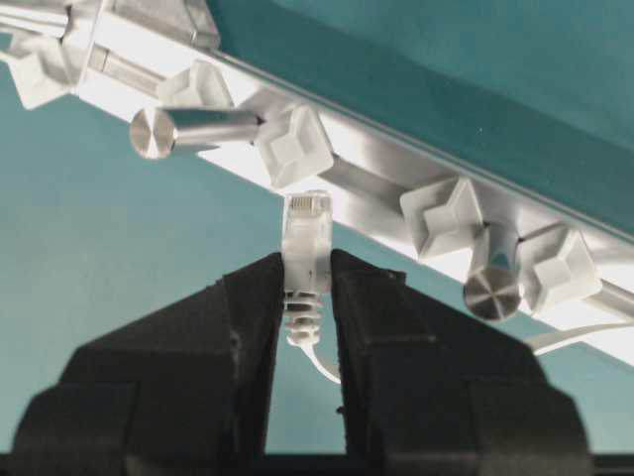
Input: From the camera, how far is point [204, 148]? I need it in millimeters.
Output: 166 millimetres.
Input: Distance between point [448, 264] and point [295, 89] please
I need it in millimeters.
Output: My estimate is 73 millimetres.
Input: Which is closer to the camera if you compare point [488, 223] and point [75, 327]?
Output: Point [488, 223], by the look of it.
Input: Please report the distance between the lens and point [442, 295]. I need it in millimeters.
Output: The depth is 218 millimetres.
